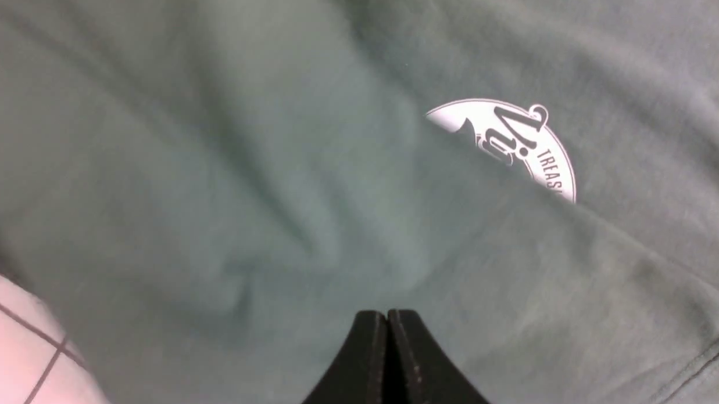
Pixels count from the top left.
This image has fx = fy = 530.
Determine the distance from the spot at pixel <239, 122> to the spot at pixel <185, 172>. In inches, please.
1.3 inches

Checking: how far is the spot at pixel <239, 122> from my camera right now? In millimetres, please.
249 millimetres

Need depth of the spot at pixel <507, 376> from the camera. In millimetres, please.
214 millimetres

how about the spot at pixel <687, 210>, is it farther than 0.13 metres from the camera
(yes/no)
yes

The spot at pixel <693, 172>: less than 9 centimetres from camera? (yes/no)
no

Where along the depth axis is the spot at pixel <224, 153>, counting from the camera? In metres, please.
0.247 metres

